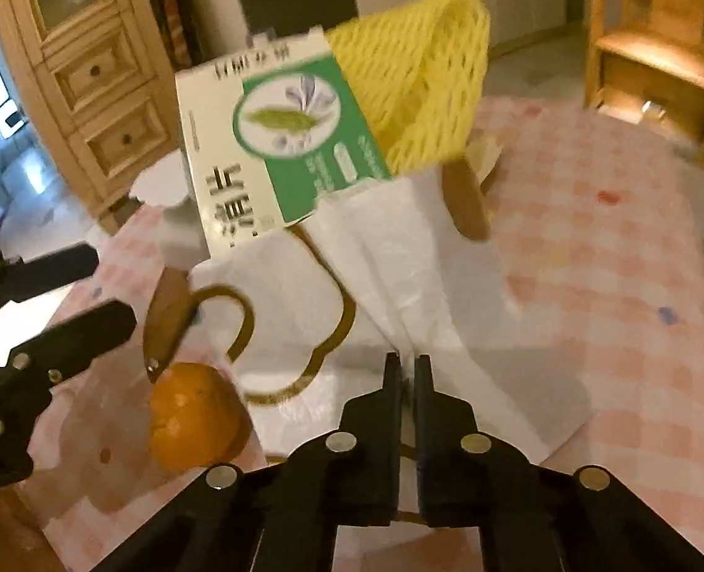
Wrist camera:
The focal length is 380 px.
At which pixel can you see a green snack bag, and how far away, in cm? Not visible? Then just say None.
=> None
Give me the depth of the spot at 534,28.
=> 150.9 centimetres, roughly.
